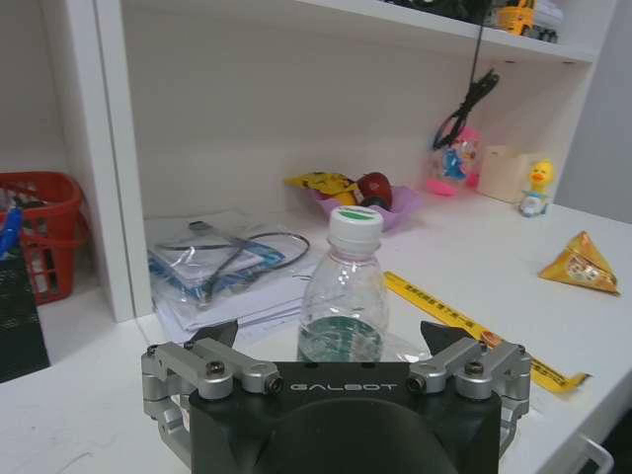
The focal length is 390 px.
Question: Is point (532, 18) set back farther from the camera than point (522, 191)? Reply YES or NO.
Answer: NO

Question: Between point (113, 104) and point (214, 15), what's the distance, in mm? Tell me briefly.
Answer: The distance separating point (113, 104) and point (214, 15) is roughly 291 mm.

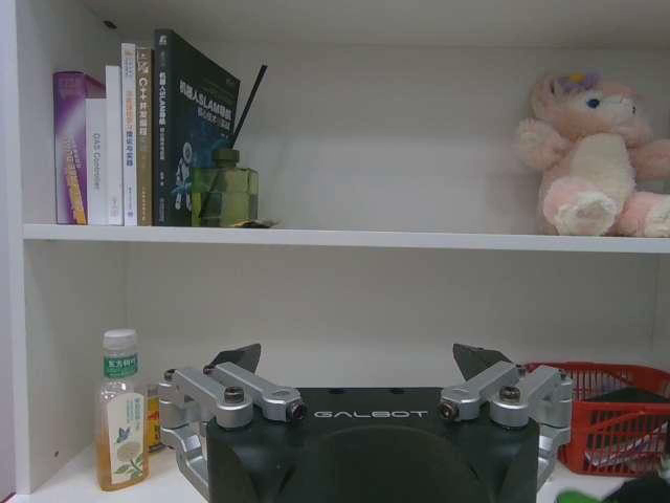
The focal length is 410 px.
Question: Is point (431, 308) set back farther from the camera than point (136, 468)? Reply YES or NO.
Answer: YES

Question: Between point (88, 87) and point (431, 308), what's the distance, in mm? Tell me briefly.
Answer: The distance separating point (88, 87) and point (431, 308) is roughly 635 mm.

